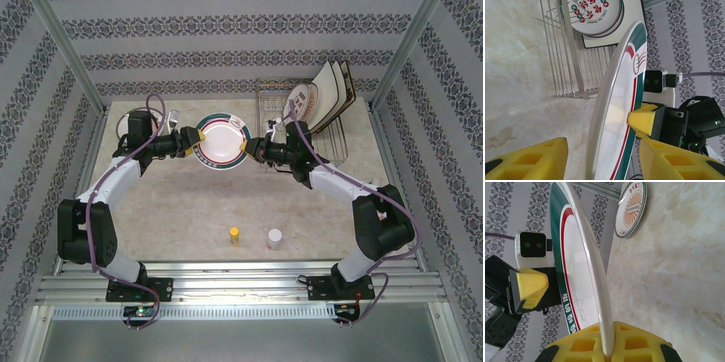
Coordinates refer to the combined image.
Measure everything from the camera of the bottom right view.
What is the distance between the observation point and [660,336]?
32.4cm

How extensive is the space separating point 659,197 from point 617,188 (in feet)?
1.188

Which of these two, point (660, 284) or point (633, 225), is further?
point (633, 225)

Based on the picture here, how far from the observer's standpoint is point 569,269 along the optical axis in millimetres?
186

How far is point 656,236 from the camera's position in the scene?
390 mm

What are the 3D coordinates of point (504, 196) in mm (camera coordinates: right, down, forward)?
(-397, -305, 577)

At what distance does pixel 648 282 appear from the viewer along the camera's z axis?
1.290 feet

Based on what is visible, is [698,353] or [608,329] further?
[698,353]

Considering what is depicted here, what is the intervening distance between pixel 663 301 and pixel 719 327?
122mm

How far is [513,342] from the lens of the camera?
0.645 meters

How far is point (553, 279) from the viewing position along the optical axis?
25.3 centimetres

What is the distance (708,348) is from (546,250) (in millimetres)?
311

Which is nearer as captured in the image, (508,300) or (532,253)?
(508,300)

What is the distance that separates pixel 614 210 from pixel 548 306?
64.1cm

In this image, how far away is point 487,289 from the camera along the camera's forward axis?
0.267 m

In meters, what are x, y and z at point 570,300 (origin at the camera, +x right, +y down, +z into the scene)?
(-0.048, 0.037, 0.203)

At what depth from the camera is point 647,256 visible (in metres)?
0.414
